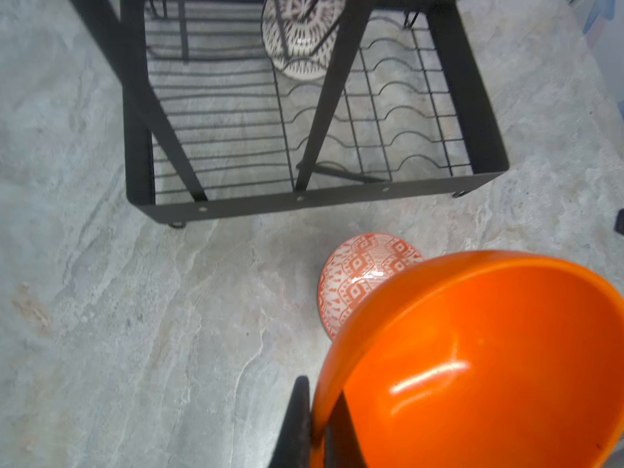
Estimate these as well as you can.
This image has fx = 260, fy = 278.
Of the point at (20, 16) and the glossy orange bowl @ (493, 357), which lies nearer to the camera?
Closer: the glossy orange bowl @ (493, 357)
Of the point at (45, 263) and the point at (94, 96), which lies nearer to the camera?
Closer: the point at (45, 263)
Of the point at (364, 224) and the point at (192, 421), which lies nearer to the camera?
Closer: the point at (192, 421)
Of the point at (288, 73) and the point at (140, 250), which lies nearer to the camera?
Closer: the point at (140, 250)
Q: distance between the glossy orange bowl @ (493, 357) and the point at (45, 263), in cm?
Best guess: 38.5 centimeters.
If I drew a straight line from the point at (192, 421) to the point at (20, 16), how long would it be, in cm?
About 48.1 centimeters.
